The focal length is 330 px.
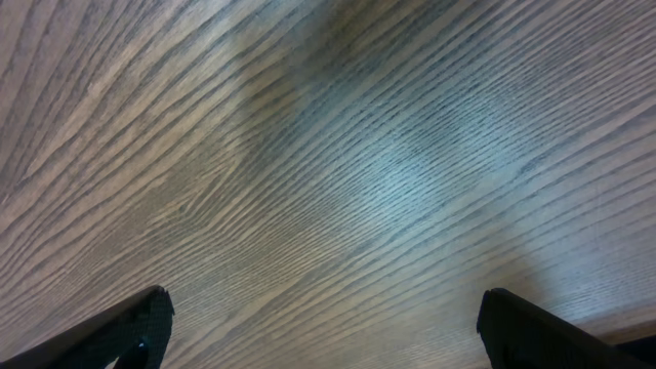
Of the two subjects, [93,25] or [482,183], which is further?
[482,183]

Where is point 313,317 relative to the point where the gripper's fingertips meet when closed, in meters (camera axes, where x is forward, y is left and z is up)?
(0.163, 0.009, -0.069)

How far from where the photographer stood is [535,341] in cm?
7.1

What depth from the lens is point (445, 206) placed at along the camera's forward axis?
0.185 metres

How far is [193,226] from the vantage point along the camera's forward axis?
0.208 meters

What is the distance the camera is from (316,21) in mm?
134

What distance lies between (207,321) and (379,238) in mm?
166

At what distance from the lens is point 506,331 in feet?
0.268

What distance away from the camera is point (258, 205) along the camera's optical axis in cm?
19.4

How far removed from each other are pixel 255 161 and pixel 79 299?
0.213 metres

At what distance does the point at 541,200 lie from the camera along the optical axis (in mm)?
178

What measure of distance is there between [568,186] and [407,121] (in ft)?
0.310

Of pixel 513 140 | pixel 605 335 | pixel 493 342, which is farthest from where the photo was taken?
pixel 605 335

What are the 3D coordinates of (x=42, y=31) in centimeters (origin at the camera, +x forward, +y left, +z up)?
(14.4, 12.3, 6.6)

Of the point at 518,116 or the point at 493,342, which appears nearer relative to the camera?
the point at 493,342

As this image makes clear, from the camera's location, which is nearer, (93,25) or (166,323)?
(166,323)

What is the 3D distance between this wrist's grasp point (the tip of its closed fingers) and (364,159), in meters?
0.092

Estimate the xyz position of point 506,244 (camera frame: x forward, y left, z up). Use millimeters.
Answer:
(199, -110, -37)

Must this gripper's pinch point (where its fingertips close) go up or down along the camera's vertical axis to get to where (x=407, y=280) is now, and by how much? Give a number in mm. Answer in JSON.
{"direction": "down", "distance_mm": 31}

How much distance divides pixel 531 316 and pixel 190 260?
0.685ft

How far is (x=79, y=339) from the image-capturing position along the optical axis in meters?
0.062

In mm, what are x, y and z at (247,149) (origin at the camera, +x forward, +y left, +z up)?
(172, 40, 18)

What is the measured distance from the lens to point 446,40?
0.135 meters

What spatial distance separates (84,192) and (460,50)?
21.7cm

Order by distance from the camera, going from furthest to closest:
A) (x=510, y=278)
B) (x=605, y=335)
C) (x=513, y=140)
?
(x=605, y=335), (x=510, y=278), (x=513, y=140)

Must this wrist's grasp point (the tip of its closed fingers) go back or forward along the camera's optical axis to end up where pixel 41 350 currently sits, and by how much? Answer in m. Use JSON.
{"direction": "back", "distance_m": 0.036}

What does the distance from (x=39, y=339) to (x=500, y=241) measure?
0.405m
